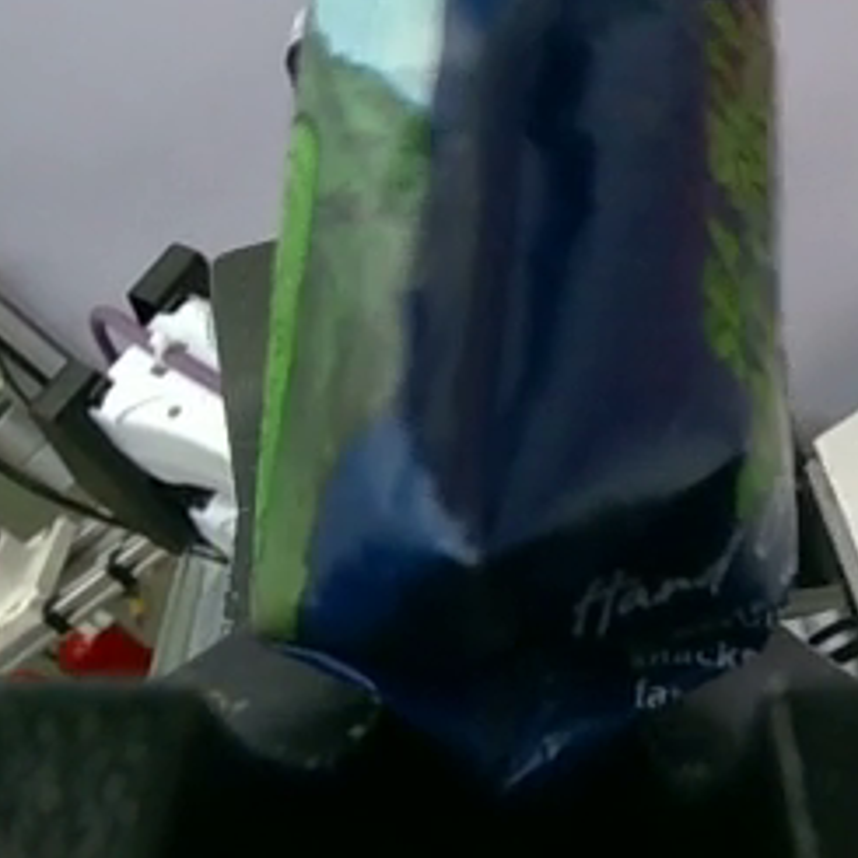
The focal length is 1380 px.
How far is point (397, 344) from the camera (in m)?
0.083
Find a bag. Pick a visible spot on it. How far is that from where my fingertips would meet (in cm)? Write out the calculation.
Where the fingertips would meet: at (512, 450), depth ~ 14.9 cm
Bag: at (527, 492), depth ~ 8.2 cm
Ahead = object depth - fingertip depth = 8.2 - 14.9 = -6.7 cm
Right of the fingertips ~ 0.2 cm
Down from the fingertips ~ -0.6 cm
Straight-line distance = sqrt(ahead**2 + right**2 + down**2) = sqrt((-6.7)**2 + 0.2**2 + (-0.6)**2) = 6.7 cm
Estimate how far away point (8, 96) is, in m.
0.739
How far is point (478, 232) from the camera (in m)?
0.083
